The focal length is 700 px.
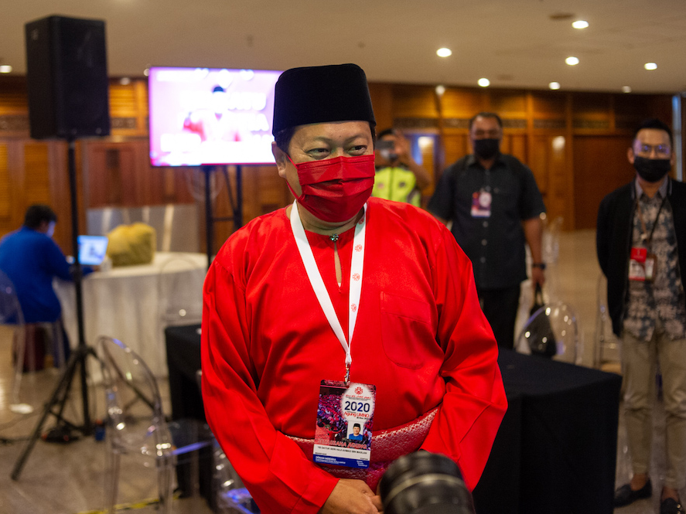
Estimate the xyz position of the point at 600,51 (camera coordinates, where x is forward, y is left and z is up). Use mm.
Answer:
(10003, -3688, 2946)

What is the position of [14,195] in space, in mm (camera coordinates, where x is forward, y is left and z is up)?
(10722, 5075, 944)

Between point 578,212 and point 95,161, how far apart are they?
34.6 ft

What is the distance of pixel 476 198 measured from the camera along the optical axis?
12.4ft

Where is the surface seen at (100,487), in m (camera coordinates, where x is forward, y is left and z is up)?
(3.48, 1.21, -1.15)

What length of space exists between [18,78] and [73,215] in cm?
797

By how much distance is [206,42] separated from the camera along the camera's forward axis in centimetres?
868

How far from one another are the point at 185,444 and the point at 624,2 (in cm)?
638

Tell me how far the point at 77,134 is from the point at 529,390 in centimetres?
295

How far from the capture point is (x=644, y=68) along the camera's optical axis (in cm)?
1177

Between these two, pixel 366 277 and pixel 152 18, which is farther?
pixel 152 18

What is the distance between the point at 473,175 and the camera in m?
3.82

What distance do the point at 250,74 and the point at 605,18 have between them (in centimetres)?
541

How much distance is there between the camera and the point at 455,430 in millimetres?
1320

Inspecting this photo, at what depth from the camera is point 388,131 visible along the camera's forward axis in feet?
16.4

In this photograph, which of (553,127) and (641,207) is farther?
(553,127)

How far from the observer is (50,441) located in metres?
4.13

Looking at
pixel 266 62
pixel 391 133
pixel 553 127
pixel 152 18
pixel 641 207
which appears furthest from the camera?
pixel 553 127

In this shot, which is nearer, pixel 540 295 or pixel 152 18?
pixel 540 295

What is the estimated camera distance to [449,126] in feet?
45.8

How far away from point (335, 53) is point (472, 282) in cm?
865

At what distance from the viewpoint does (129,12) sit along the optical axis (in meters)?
6.90

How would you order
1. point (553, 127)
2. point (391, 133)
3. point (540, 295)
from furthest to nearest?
point (553, 127) > point (391, 133) > point (540, 295)
